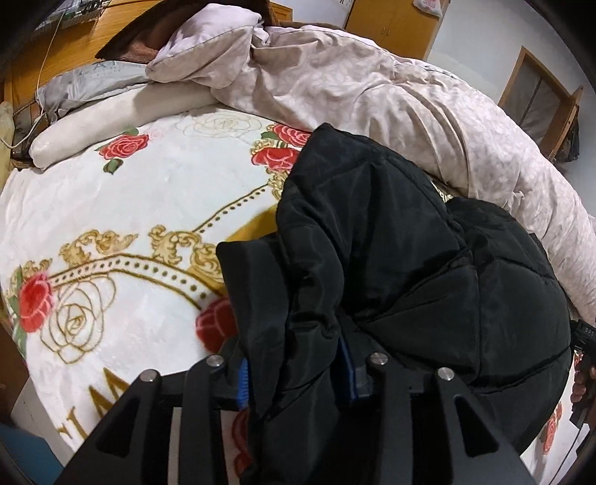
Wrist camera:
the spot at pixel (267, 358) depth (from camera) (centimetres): 8
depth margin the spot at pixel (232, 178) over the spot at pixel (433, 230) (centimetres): 14
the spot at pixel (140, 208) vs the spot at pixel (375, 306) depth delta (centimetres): 8
